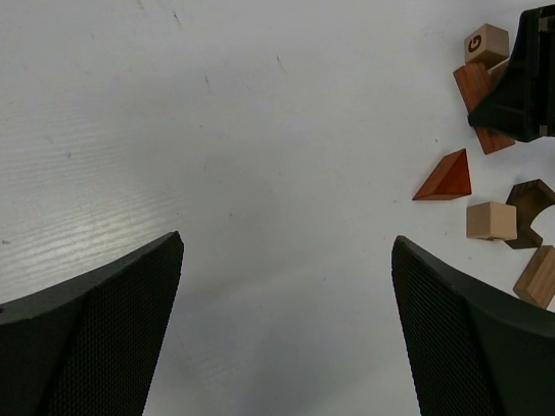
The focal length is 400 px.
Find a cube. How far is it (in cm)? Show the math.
Location: (491, 220)
Edges: (491, 202), (491, 239)
Apparent span = 239 - 202 = 37 px
Real span ≈ 3.2 cm
Distance from the camera = focal length * real span / apparent span = 400 * 3.2 / 37 = 34.6 cm
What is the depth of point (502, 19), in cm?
43.8
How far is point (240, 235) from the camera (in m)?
0.294
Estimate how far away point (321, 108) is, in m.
0.337
